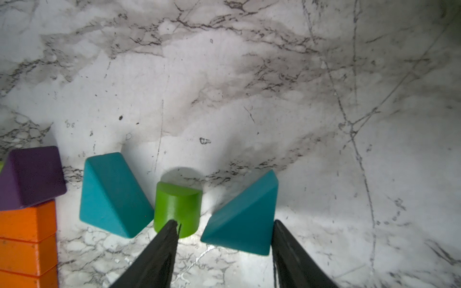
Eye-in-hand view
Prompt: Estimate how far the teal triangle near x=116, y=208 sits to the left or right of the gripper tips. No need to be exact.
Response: 7cm to the left

